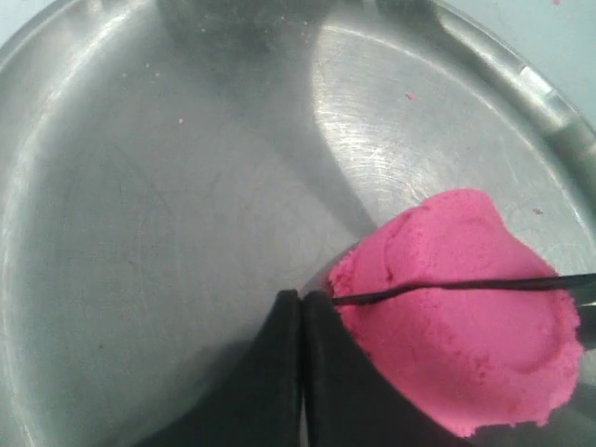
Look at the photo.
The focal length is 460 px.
How far does the camera sit from the spot at (465,168)?
A) 349 mm
B) 182 mm

B

Taking the spot at (291,176) as the closer one, how much farther is the spot at (585,26)?
A) 150 mm
B) 82 mm

A

how far is the spot at (291,176) from the spot at (136,180) in real life
A) 48 mm
B) 89 mm

A

What is the distance between the camera and the spot at (216,177)?
A) 313 mm
B) 140 mm
C) 469 mm
D) 209 mm

B

What depth does the camera see the spot at (168,276) at?
A) 120 mm
B) 189 mm

A

Looking at this photo, what's the depth of the spot at (136,180)?
A) 87 mm
B) 131 mm

B

distance from camera to the spot at (268,250)?
A) 133 mm
B) 66 mm
C) 94 mm

A

Estimate the real-world distance between the spot at (216,177) and the spot at (465,168).
A) 100 mm
B) 47 mm

A

